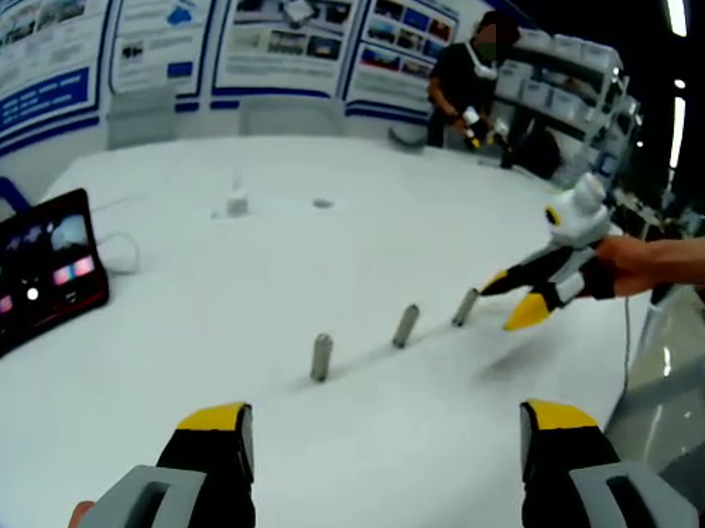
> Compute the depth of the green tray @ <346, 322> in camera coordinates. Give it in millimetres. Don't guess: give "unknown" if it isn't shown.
unknown
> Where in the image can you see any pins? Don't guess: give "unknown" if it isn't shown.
<406, 325>
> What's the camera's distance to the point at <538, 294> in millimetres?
~233 mm
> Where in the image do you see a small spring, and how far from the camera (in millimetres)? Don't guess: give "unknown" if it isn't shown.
unknown
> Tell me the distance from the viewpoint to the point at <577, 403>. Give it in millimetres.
~265 mm
